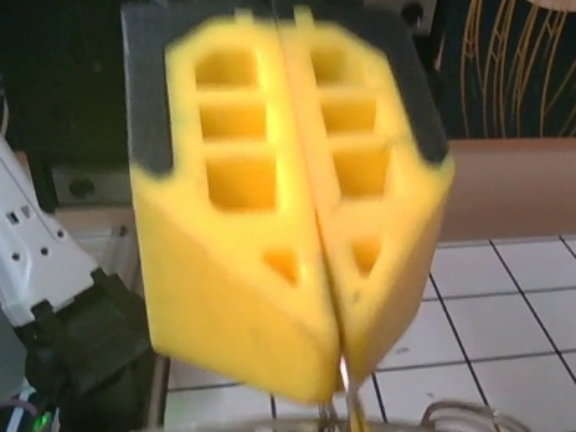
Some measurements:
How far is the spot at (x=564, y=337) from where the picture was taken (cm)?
~59.2 cm

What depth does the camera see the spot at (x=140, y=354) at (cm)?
~46.6 cm

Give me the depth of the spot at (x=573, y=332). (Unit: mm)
~598 mm

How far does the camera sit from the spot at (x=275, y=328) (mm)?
~78 mm

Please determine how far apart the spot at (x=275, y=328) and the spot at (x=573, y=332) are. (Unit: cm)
~61.8 cm

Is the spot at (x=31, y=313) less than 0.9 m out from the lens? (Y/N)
Y

